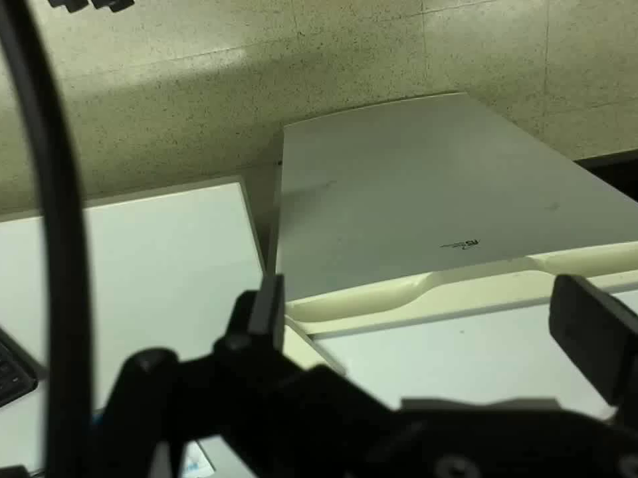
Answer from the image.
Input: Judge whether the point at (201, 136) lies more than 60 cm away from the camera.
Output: yep
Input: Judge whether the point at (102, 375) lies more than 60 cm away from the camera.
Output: yep
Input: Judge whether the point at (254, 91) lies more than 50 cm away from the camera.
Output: yep
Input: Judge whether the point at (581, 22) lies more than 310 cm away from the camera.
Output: nope
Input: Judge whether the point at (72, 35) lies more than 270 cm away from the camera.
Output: nope
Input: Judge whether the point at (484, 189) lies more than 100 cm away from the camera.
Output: nope
